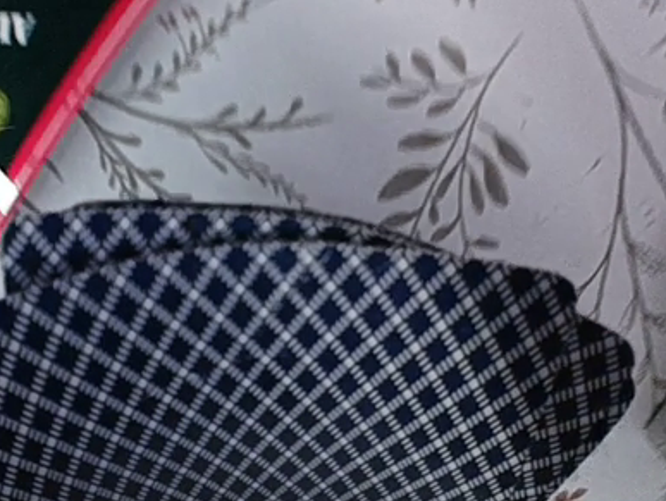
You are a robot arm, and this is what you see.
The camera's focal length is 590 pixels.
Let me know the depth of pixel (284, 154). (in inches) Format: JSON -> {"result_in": 4.0}
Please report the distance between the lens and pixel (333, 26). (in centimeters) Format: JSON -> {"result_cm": 9.4}
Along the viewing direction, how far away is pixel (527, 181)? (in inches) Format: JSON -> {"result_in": 4.5}
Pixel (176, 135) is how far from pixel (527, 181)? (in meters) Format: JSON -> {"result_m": 0.069}
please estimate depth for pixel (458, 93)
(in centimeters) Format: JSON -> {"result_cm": 10.3}
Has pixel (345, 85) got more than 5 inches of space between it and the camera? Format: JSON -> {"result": false}
